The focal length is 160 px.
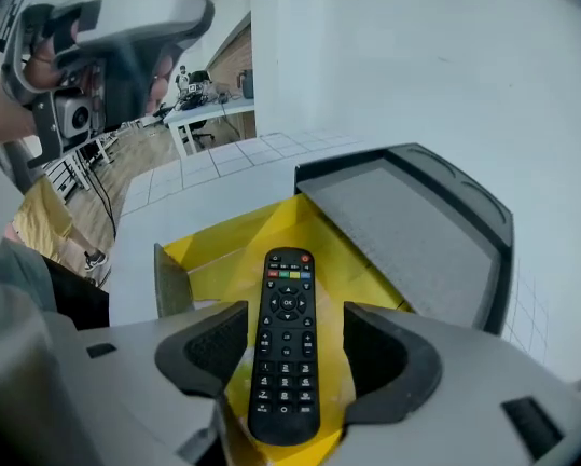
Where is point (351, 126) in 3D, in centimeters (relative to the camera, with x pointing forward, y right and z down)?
(56.0, 25.2, -43.0)

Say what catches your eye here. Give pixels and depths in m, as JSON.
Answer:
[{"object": "black remote control", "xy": [287, 345], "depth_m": 0.117}, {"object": "open yellow box", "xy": [216, 242], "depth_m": 0.152}]

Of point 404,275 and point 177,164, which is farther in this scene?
point 177,164

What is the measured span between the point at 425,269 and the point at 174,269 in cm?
21.6

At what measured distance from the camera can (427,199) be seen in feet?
0.509

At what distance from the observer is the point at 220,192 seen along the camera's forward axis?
0.803 feet

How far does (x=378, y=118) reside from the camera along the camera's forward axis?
1.451 feet

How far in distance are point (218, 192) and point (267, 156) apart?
13.9 cm

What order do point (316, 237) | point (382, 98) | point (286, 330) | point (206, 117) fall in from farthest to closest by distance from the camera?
point (206, 117), point (382, 98), point (316, 237), point (286, 330)

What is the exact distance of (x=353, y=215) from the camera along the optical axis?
0.140 m

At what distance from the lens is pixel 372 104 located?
433 millimetres

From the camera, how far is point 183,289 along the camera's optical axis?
13.3 cm

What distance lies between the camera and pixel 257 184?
0.259 meters

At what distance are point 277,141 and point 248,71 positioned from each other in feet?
3.499

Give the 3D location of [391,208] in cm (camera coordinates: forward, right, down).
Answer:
(14.6, 10.1, -2.3)

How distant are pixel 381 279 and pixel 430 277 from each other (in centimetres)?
5.6

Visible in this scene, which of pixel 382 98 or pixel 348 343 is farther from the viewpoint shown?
pixel 382 98

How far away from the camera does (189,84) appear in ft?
3.109
